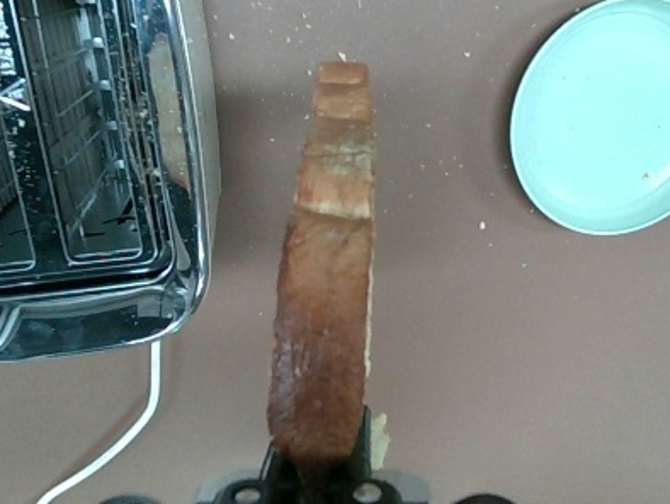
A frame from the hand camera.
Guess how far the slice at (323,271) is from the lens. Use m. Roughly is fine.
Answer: I'd say 0.13m.
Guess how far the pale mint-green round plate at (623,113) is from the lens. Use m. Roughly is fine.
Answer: I'd say 0.55m.
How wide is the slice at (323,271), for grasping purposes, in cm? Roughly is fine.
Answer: I'd put it at 2cm.
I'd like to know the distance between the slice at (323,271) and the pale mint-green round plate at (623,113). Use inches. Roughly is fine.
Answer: It comes to 19in.
